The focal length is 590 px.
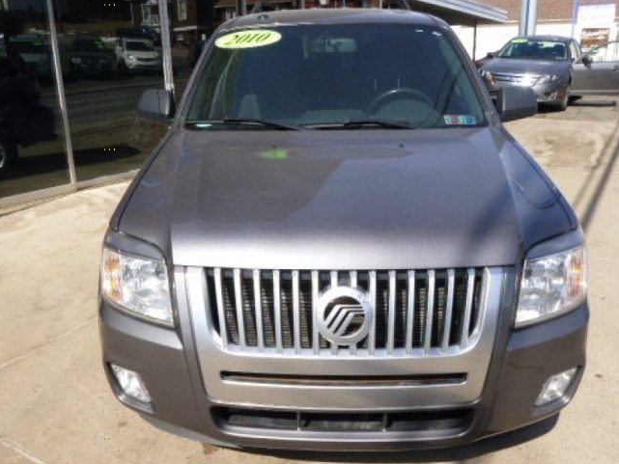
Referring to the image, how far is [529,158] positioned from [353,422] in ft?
4.91

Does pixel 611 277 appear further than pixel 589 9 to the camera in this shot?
No

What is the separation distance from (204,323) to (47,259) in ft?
10.5

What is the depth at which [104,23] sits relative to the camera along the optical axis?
6.86 m

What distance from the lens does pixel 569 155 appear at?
839 cm

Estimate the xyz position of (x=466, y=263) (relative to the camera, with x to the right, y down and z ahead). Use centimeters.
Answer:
(51, 10, 191)

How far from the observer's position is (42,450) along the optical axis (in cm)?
250

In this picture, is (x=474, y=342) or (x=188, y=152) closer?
(x=474, y=342)

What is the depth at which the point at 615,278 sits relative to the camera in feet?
13.8

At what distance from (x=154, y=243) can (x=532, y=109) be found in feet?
8.60

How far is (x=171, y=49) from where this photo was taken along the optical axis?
7836mm

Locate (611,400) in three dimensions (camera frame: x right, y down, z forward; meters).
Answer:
(1.43, 0.80, 2.81)

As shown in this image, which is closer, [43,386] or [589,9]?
[43,386]

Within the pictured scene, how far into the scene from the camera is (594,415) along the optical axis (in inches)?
106

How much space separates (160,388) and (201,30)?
7.68m

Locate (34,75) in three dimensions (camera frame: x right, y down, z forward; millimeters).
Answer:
(-2886, -1639, 6163)

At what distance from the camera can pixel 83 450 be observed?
2487mm

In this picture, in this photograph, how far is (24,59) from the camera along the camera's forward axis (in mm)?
6040

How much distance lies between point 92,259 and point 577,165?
6.19 meters

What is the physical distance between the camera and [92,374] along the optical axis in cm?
305

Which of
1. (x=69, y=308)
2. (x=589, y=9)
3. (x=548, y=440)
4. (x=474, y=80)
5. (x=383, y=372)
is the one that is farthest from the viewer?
(x=589, y=9)

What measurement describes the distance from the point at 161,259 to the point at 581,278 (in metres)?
1.49

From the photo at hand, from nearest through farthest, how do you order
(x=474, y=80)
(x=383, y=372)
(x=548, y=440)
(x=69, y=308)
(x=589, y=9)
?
(x=383, y=372), (x=548, y=440), (x=474, y=80), (x=69, y=308), (x=589, y=9)
